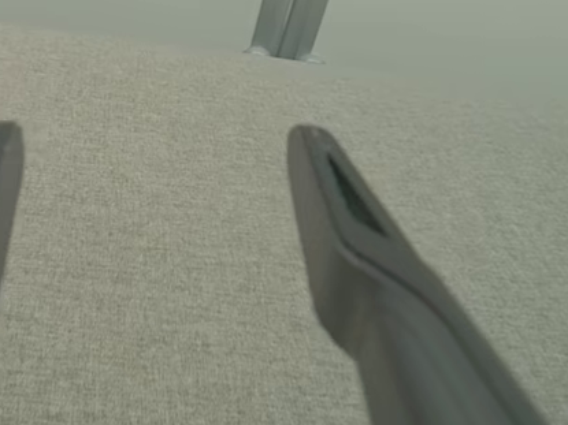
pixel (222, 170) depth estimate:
0.339 m
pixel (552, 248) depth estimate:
0.364 m
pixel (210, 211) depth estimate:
0.311 m
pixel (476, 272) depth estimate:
0.331 m
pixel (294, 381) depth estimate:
0.257 m
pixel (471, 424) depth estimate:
0.070 m
